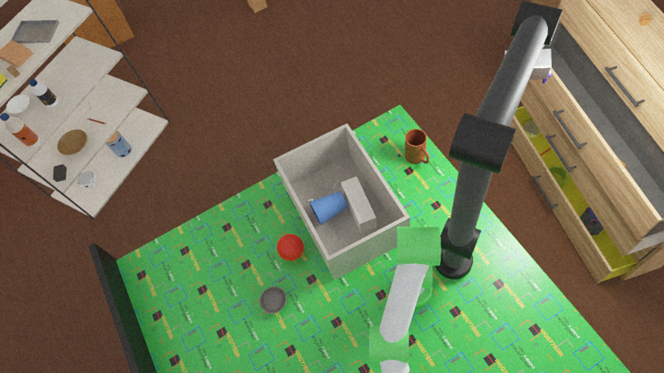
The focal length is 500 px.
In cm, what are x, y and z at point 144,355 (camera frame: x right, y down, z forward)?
(-53.4, 48.1, 142.0)

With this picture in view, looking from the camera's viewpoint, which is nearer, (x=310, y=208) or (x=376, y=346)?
(x=376, y=346)

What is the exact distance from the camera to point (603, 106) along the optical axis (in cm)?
180.9

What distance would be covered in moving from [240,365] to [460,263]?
69.2 cm

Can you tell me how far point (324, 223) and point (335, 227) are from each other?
0.124 ft

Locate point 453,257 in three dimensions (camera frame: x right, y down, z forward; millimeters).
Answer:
(336, 195, 1379)

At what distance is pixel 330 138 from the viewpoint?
5.202 ft

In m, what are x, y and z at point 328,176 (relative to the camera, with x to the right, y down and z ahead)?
(-0.011, -0.034, 1.690)

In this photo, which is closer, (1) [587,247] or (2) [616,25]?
(2) [616,25]

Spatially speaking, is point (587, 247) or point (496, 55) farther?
point (496, 55)

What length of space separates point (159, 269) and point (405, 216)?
0.805m

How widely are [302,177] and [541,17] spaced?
2.856ft

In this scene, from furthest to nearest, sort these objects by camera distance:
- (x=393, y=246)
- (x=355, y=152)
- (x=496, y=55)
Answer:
(x=496, y=55) > (x=355, y=152) > (x=393, y=246)

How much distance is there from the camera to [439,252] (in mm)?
1039

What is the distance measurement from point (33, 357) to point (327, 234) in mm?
1518

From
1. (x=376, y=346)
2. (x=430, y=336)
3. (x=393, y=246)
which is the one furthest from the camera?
(x=393, y=246)

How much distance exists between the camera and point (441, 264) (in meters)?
1.463

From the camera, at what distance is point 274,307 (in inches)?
58.73

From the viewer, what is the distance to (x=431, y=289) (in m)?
1.433

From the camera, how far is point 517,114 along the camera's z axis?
92.81 inches

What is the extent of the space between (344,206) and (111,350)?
129.7 centimetres

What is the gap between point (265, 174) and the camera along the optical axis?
97.31 inches

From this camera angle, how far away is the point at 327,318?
146.1 centimetres
